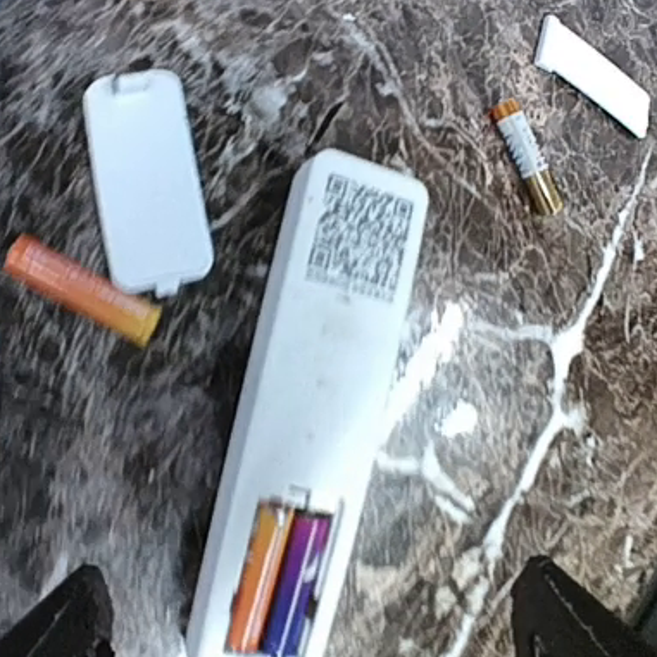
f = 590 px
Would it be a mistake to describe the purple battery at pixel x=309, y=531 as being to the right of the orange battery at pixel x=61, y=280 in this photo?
No

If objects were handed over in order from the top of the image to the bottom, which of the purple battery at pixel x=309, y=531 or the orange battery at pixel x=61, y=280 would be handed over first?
The orange battery

